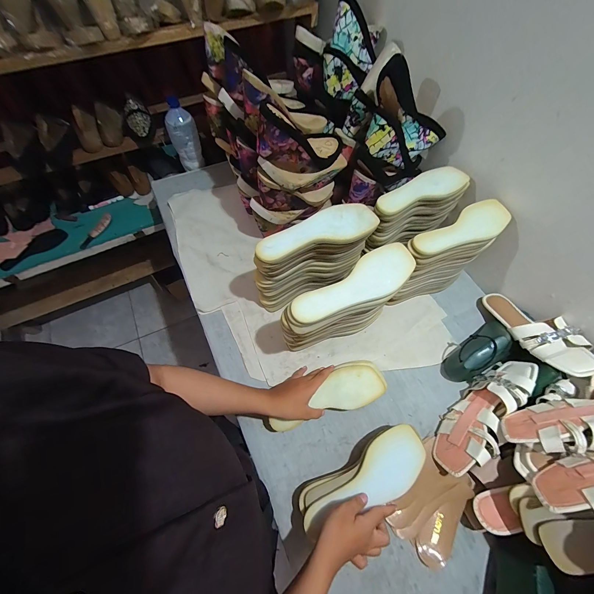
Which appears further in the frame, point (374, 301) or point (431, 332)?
point (431, 332)

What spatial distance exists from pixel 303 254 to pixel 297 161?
0.20 metres

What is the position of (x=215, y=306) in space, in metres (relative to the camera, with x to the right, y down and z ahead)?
(-0.195, 0.022, 0.644)

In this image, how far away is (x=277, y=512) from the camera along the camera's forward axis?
1.553 feet

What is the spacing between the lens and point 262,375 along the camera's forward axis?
0.58 meters

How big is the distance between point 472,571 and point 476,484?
0.431 feet

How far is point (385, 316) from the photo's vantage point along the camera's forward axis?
0.65 metres

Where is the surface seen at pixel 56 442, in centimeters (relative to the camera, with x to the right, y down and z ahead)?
(-16.2, 9.8, 18.1)

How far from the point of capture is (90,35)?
1.819 ft

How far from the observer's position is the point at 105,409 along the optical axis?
224mm

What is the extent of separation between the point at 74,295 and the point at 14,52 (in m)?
0.91

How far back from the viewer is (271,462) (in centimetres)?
50.6

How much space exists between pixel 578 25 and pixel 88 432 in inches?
30.67

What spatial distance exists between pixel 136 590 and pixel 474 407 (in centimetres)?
58.5

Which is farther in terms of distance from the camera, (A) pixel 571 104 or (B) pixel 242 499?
(A) pixel 571 104

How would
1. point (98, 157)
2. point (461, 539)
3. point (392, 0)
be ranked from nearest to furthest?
1. point (461, 539)
2. point (392, 0)
3. point (98, 157)

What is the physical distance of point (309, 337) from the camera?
21.44 inches

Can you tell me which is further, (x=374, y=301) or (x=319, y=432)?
(x=319, y=432)

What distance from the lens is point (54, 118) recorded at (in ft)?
2.34

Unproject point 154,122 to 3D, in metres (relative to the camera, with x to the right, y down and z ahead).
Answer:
(-0.443, -0.540, 0.833)

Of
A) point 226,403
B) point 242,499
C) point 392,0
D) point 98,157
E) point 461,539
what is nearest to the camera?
point 242,499

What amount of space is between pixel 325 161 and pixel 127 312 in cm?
130.1

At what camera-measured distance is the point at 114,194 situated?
94.0 cm
